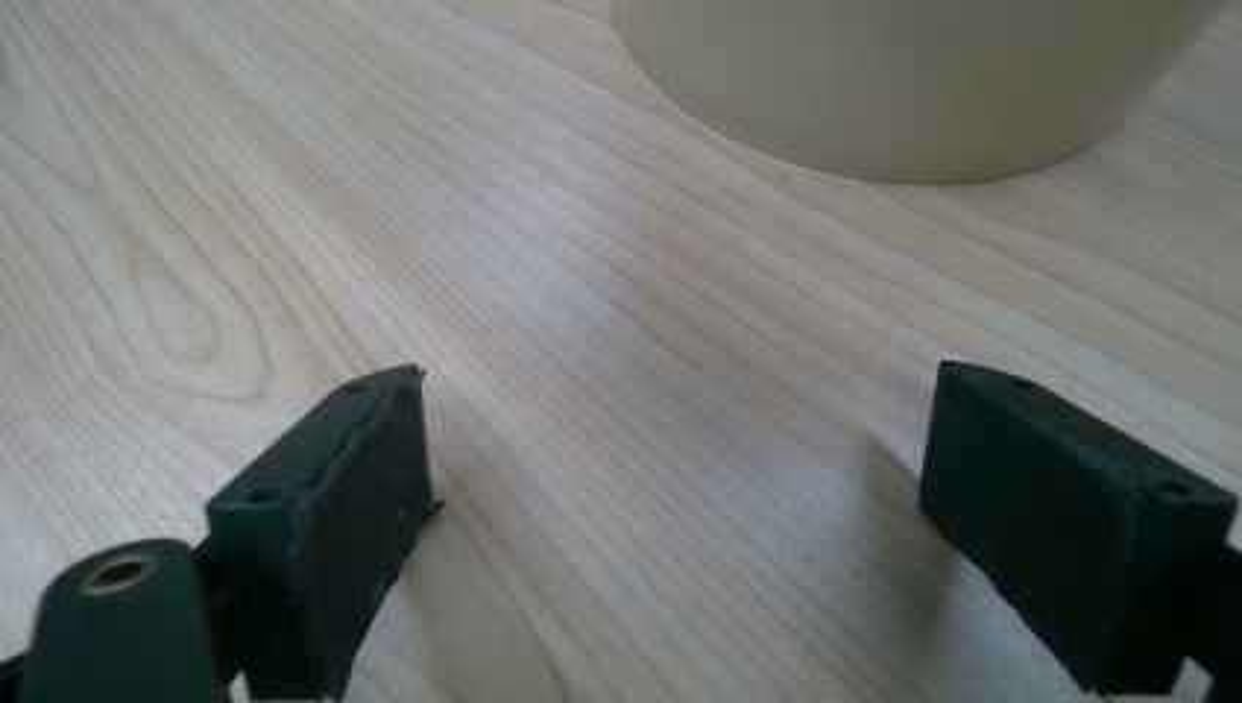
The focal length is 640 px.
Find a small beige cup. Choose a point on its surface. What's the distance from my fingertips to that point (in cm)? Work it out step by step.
Where the fingertips would meet: pixel (669, 400), depth ≈ 11.2 cm
Small beige cup: pixel (924, 92), depth ≈ 11.2 cm
Forward = object depth − fingertip depth = 11.2 − 11.2 = 0.0 cm
Right of the fingertips ≈ 4.5 cm
Down from the fingertips ≈ -5.5 cm
Total distance = √(forward² + right² + down²) = √(0.0² + 4.5² + (-5.5)²) = 7.1 cm
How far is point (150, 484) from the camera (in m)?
0.10
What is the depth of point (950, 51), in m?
0.10
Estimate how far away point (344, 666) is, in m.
0.06
